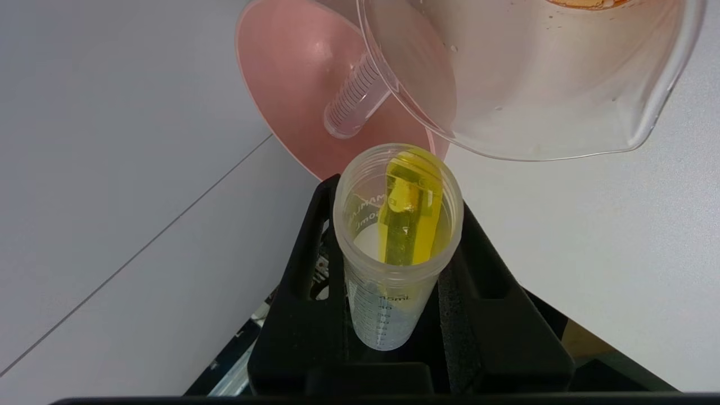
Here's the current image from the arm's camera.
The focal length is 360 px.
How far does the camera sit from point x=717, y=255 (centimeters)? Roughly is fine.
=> Roughly 21 cm from the viewpoint.
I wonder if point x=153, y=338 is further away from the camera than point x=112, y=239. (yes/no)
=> Yes.
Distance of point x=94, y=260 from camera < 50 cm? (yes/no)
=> Yes.
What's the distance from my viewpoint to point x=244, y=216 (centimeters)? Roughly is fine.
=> It's about 48 cm away.
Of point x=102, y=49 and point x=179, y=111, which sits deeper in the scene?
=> My answer is point x=179, y=111.
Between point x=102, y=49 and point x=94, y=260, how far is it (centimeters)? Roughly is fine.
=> It comes to 19 cm.
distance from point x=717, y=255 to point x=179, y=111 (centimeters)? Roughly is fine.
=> Around 39 cm, point to point.
